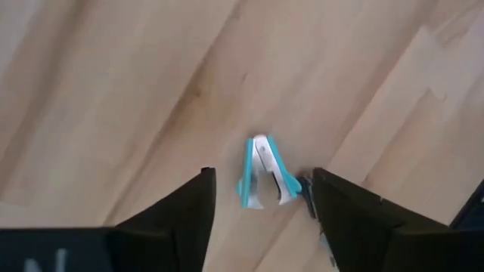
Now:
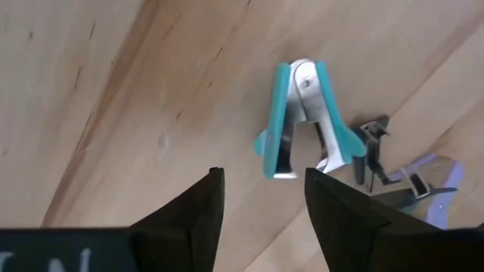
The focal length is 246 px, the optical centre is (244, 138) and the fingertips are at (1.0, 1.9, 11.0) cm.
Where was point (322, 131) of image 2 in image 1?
[276, 178]
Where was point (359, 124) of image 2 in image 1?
[302, 174]
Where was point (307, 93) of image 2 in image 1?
[264, 154]
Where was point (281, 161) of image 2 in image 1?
[251, 196]
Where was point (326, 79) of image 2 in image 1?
[274, 146]
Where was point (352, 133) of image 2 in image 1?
[293, 177]
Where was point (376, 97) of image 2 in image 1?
[310, 157]
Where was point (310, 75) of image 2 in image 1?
[264, 144]
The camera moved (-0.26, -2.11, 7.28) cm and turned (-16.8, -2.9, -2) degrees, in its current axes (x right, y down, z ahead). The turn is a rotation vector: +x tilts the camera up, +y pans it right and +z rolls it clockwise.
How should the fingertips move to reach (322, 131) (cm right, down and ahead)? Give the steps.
Match in image 1: (276, 178)
Lens distortion: small
With the camera's turn undone = (276, 178) rotated by (16.8, 2.9, 2) degrees = (288, 107)
Parallax in x = 288 - 322 = -34 px
Pixels from centre = 288 - 244 = 44 px
Depth = (focal length * move right - pixels from centre * move ahead) / parallax = (246 * (-0.26) - 44 * 7.28) / (-34) = (-63.96 - 320.32) / (-34) = -384.28 / (-34) = 11.3 cm
Right of the camera = (x - centre x) * depth / focal length = (322 - 244) * 11.3 / 246 = 3.6 cm
Down from the camera = (y - centre y) * depth / focal length = (131 - 138) * 11.3 / 246 = -0.3 cm
Offset = (right, down, depth) - fingertips = (3.6, -0.3, 11.3) - (1.0, 1.9, 11.0) = (2.6, -2.2, 0.3) cm
Between the fingers? no
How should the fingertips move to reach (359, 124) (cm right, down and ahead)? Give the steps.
Match in image 1: (302, 174)
Lens distortion: small
With the camera's turn undone = (302, 174) rotated by (16.8, 2.9, 2) degrees = (315, 104)
Parallax in x = 315 - 359 = -44 px
Pixels from centre = 315 - 244 = 71 px
Depth = (focal length * move right - pixels from centre * move ahead) / parallax = (246 * (-0.26) - 71 * 7.28) / (-44) = (-63.96 - 516.88) / (-44) = -580.84 / (-44) = 13.2 cm
Right of the camera = (x - centre x) * depth / focal length = (359 - 244) * 13.2 / 246 = 6.2 cm
Down from the camera = (y - centre y) * depth / focal length = (124 - 138) * 13.2 / 246 = -0.8 cm
Offset = (right, down, depth) - fingertips = (6.2, -0.8, 13.2) - (1.0, 1.9, 11.0) = (5.2, -2.7, 2.2) cm
Between the fingers? no
